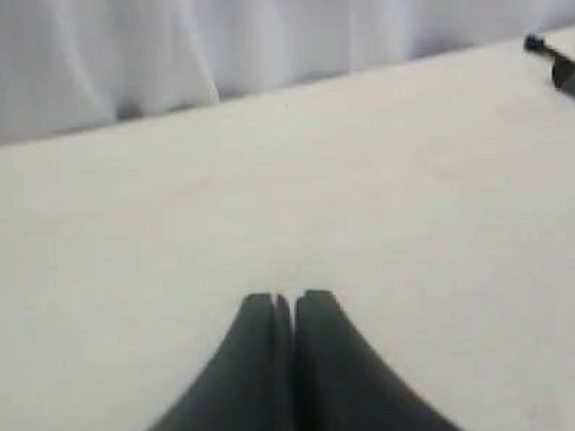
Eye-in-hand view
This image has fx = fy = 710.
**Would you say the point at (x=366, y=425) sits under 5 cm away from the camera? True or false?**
False.

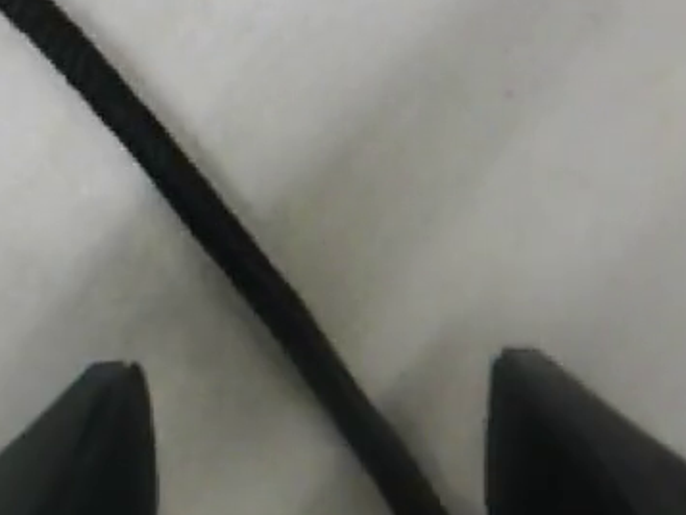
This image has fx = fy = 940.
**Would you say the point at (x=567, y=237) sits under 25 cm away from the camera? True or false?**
True.

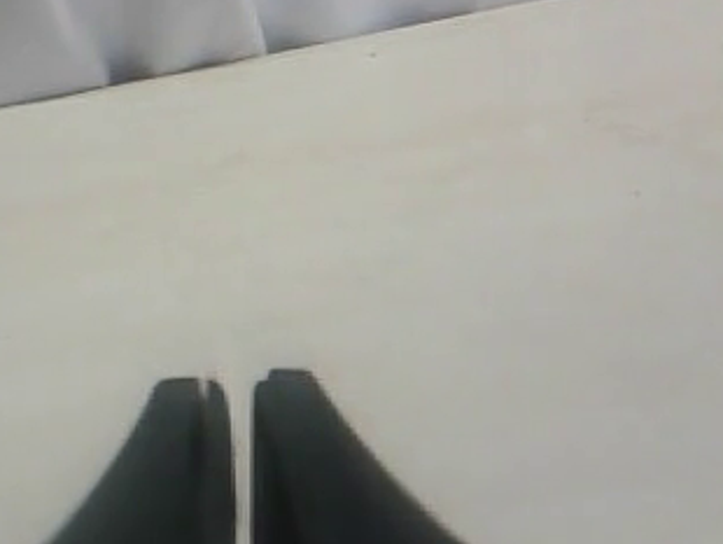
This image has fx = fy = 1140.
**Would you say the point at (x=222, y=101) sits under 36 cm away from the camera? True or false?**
False.

